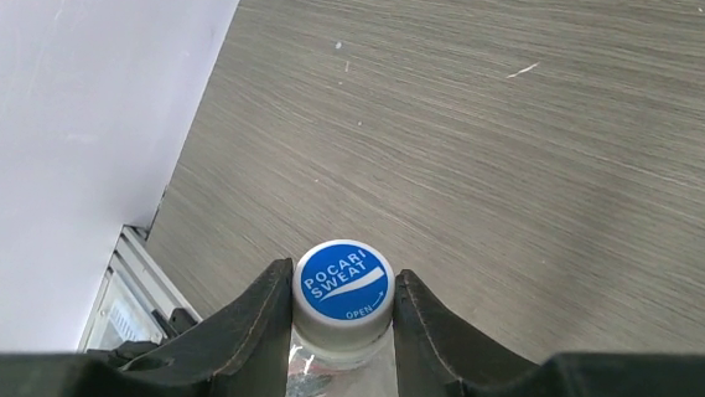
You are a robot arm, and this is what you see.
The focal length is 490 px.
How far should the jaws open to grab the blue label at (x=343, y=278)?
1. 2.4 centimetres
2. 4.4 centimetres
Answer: 1.
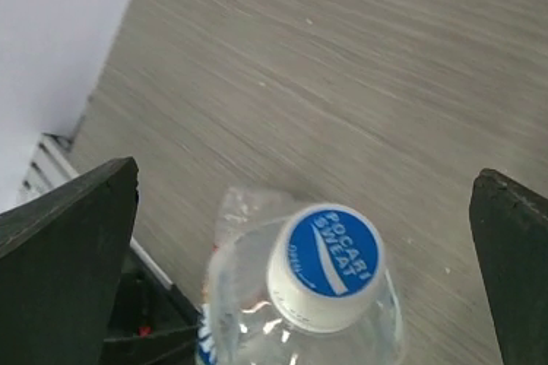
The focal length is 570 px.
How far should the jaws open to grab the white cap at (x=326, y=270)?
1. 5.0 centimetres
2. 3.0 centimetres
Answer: 2.
